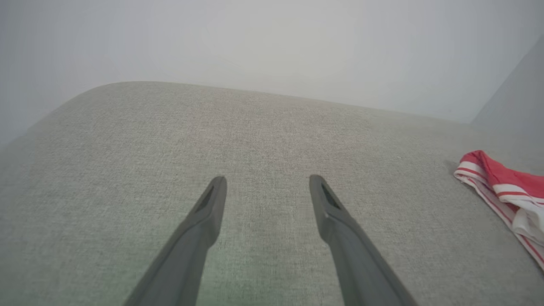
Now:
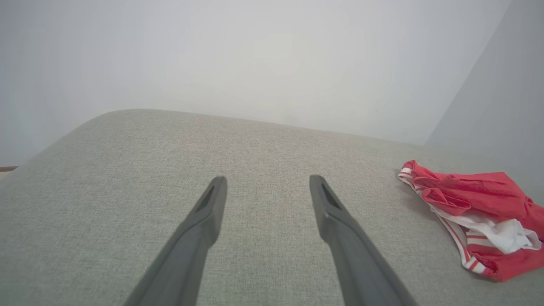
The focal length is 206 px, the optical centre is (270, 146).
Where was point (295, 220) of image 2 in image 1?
hidden
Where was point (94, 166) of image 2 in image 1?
[71, 166]
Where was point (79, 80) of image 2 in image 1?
[65, 48]
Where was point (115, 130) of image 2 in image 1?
[103, 111]
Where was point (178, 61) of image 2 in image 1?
[181, 19]
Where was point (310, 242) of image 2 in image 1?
hidden
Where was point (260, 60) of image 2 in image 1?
[284, 16]
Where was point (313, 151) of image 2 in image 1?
[369, 137]
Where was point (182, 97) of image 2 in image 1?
[188, 66]
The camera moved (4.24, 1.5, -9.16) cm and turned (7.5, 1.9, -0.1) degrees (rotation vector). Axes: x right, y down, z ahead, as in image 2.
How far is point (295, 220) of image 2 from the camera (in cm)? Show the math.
In image 1: hidden, so can't triangulate
Depth by eye ≈ 23.1 cm
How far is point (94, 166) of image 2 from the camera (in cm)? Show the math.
In image 1: (71, 166)
Lens distortion: too large to triangulate
Depth by eye ≈ 26.6 cm
